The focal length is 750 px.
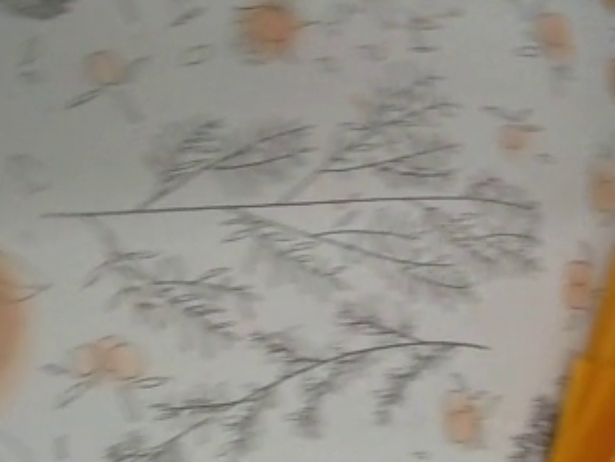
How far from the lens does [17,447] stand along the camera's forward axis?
0.185 meters

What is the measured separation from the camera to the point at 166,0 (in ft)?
0.664

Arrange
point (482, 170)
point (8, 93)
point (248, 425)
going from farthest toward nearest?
point (482, 170)
point (248, 425)
point (8, 93)

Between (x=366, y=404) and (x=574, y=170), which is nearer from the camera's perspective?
(x=366, y=404)

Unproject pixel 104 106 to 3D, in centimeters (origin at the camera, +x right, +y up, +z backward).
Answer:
(-5.4, 3.3, -19.5)

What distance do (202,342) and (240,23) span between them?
0.091 m

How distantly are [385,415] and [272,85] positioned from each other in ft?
0.338

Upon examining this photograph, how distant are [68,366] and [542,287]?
0.151 meters

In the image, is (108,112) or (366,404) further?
(366,404)

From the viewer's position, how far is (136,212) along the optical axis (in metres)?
0.198

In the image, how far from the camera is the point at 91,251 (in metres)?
0.193

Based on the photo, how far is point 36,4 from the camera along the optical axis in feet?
0.621

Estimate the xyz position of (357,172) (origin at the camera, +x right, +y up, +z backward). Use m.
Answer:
(0.015, 0.018, -0.224)

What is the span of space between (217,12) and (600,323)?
0.165m

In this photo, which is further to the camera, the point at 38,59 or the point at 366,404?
the point at 366,404

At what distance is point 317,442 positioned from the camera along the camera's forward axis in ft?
0.708

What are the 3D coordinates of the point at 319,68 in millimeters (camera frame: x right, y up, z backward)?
(4, 49, -220)

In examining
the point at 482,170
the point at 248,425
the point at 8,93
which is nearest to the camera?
the point at 8,93

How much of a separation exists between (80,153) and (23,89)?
2.2cm

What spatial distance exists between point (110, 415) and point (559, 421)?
0.145 meters

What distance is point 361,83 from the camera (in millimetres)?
225

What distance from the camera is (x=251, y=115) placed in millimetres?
211

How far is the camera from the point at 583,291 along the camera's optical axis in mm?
255
